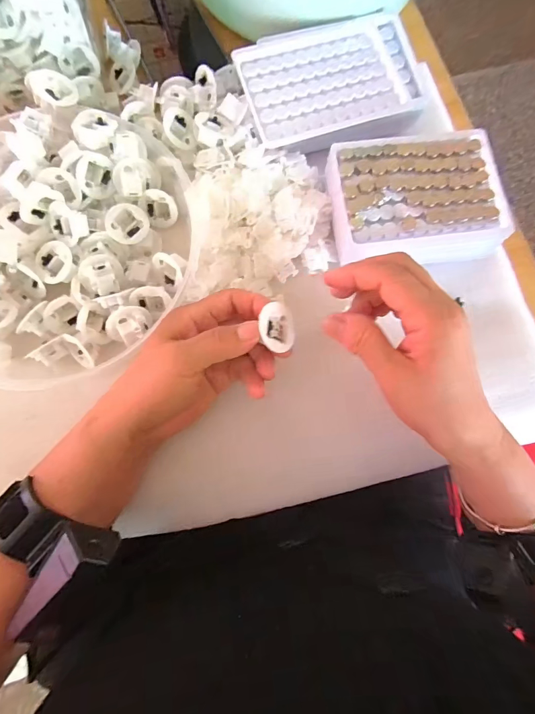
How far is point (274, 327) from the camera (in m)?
0.25
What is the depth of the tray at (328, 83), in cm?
32.6
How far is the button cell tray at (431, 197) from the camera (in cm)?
31.4
